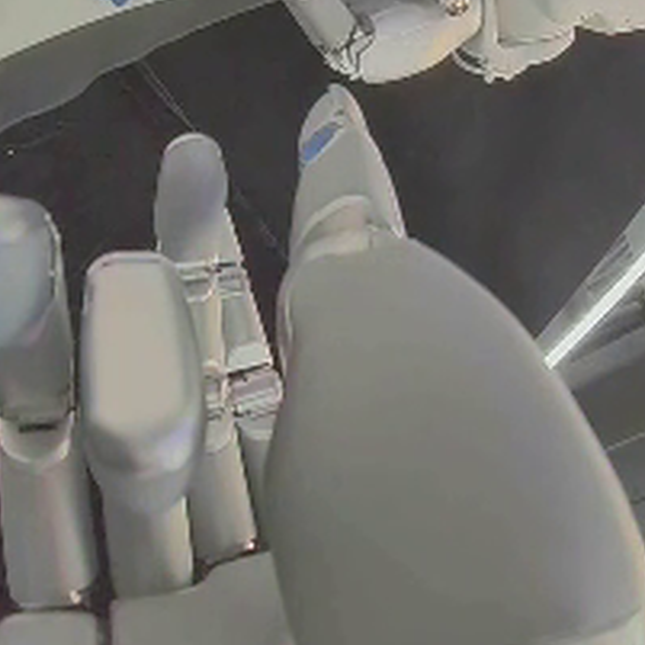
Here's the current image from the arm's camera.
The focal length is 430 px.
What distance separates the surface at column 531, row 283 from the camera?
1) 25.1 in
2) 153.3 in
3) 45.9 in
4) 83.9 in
3

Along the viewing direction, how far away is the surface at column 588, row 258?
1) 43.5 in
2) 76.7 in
1

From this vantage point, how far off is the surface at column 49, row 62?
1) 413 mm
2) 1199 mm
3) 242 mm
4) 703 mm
3

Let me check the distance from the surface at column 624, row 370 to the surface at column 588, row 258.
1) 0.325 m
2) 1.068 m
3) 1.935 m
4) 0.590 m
3

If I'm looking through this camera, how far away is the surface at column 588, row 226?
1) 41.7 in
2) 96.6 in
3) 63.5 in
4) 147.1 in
1

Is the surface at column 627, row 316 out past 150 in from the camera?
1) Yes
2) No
2

